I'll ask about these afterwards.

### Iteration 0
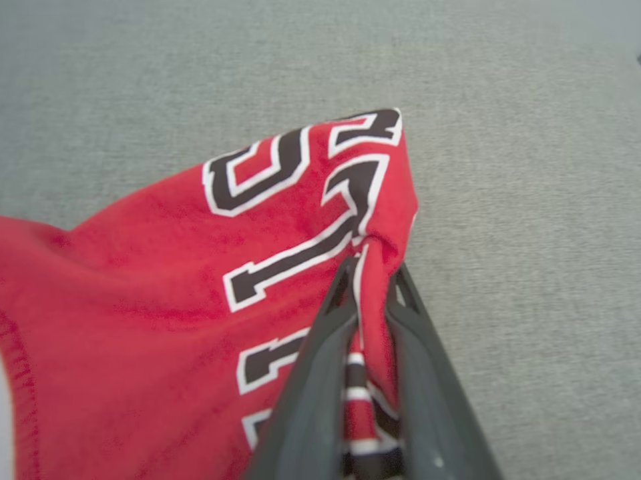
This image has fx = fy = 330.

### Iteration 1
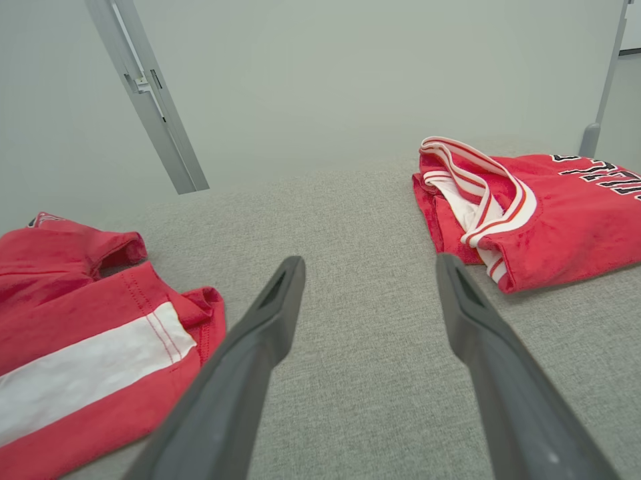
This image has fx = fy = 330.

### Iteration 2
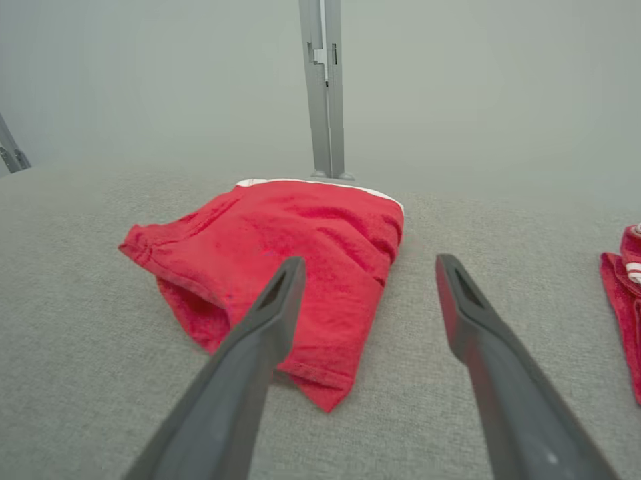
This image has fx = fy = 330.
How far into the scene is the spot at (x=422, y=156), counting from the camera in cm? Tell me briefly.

The spot at (x=422, y=156) is at a depth of 67.1 centimeters.

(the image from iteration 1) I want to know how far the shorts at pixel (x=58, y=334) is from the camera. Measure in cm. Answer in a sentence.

The distance from the camera to the shorts at pixel (x=58, y=334) is 21.1 centimeters.

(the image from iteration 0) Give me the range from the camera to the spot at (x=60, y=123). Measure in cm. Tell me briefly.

The depth of the spot at (x=60, y=123) is 16.1 centimeters.

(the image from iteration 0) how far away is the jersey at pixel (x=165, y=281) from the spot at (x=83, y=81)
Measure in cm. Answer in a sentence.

Measured point to point, the spot at (x=83, y=81) and the jersey at pixel (x=165, y=281) are 12.0 centimeters apart.

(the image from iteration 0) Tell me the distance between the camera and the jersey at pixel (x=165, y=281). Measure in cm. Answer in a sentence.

The distance between the lens and the jersey at pixel (x=165, y=281) is 12.9 centimeters.

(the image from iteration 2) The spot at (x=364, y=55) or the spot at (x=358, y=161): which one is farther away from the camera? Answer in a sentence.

Of the spot at (x=364, y=55) and the spot at (x=358, y=161), the more remote from the camera is the spot at (x=358, y=161).

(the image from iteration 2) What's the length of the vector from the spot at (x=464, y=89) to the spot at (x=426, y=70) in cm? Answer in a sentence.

In the real scene, the spot at (x=464, y=89) and the spot at (x=426, y=70) are separated by 7.9 centimeters, point to point.

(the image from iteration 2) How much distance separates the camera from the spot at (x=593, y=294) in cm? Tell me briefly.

The depth of the spot at (x=593, y=294) is 23.4 centimeters.

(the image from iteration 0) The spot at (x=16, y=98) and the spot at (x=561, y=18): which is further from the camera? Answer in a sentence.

Of the spot at (x=16, y=98) and the spot at (x=561, y=18), the more distant from the viewpoint is the spot at (x=561, y=18).

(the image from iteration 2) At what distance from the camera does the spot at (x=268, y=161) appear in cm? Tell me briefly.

The scene depth at the spot at (x=268, y=161) is 81.6 centimeters.

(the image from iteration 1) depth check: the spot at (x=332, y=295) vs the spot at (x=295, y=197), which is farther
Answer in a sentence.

For the spot at (x=332, y=295) versus the spot at (x=295, y=197), the deeper object is the spot at (x=295, y=197).

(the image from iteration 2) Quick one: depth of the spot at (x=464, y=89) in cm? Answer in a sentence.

The estimated depth of the spot at (x=464, y=89) from the camera is 57.6 centimeters.

